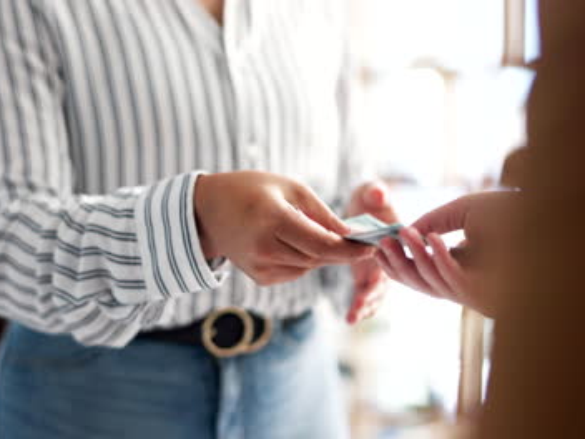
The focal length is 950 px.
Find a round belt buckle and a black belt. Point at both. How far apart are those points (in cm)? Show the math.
Round belt buckle: at (243, 340), depth ~ 103.5 cm
Black belt: at (223, 331), depth ~ 103.2 cm
Offset in the image plane ~ 2.4 cm
Depth offset = 103.5 - 103.2 = 0.3 cm
Distance = sqrt(offset in the image plane**2 + depth offset**2) = sqrt(2.4**2 + 0.3**2) = 2.4 cm
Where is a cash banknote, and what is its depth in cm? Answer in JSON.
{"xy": [371, 230], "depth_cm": 76.1}
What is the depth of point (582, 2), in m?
0.45
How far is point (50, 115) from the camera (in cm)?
95.7
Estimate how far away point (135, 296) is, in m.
0.84
